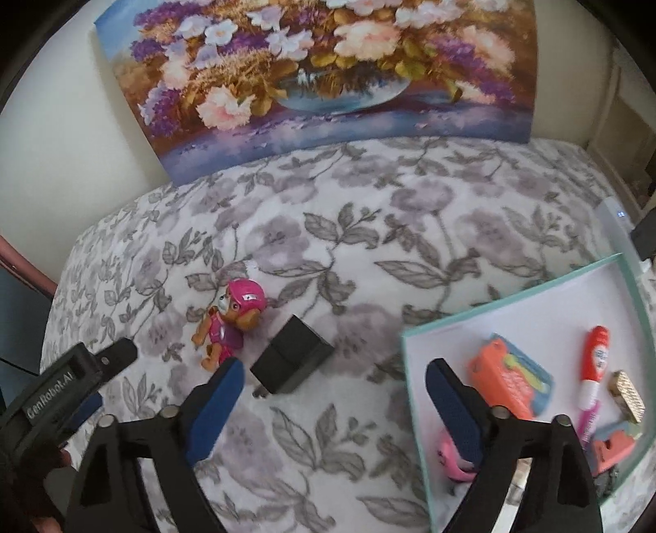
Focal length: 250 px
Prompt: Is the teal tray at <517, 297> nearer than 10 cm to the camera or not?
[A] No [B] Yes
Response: [A] No

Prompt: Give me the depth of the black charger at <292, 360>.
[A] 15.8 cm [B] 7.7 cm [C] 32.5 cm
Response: [A] 15.8 cm

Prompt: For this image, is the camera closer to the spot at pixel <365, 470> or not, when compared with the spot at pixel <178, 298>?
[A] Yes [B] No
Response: [A] Yes

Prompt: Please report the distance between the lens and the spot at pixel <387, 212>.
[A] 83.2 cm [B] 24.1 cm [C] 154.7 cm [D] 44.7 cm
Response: [B] 24.1 cm

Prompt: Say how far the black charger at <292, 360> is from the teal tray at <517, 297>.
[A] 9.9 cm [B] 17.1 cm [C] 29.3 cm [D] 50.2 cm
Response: [B] 17.1 cm

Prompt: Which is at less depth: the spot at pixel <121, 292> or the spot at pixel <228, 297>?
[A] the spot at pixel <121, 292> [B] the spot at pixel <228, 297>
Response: [B] the spot at pixel <228, 297>

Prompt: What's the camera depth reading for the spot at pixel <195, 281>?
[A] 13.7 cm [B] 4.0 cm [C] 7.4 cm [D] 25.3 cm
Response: [D] 25.3 cm

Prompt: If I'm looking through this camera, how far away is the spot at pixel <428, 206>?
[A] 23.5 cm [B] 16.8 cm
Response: [A] 23.5 cm

